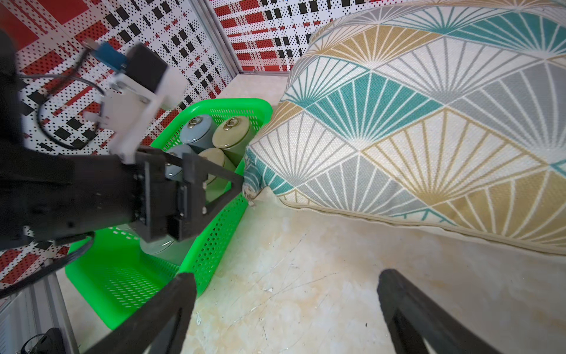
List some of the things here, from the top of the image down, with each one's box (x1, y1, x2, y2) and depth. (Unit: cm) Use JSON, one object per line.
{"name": "patterned cushion", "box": [244, 0, 566, 254], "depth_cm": 15.1}
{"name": "green plastic basket", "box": [66, 99, 272, 330], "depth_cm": 30.7}
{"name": "grey lidded canister", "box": [180, 114, 216, 153], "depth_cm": 40.8}
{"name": "grey lidded canister", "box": [212, 116, 255, 166], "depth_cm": 35.7}

